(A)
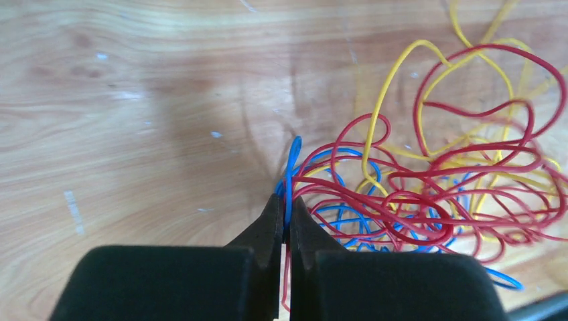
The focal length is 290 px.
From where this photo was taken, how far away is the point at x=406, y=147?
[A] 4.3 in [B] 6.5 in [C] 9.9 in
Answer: [B] 6.5 in
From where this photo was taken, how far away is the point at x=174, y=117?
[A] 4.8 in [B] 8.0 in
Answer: [A] 4.8 in
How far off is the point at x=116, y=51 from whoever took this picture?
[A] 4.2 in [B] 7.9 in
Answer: [A] 4.2 in
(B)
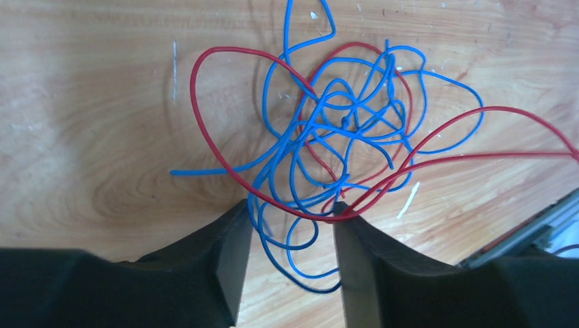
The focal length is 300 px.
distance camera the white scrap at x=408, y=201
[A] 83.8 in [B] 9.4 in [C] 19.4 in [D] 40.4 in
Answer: [B] 9.4 in
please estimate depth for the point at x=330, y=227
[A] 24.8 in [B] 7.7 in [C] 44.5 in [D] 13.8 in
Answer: [B] 7.7 in
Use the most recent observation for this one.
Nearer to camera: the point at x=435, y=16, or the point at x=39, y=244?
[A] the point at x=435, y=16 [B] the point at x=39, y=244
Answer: [B] the point at x=39, y=244
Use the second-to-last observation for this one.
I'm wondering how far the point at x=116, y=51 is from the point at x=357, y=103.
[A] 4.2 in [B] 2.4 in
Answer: [A] 4.2 in
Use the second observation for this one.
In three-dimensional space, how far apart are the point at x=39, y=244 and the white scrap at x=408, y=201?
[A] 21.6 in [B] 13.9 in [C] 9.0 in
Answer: [C] 9.0 in
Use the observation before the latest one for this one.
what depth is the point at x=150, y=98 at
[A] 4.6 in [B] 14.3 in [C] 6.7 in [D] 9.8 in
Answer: [A] 4.6 in
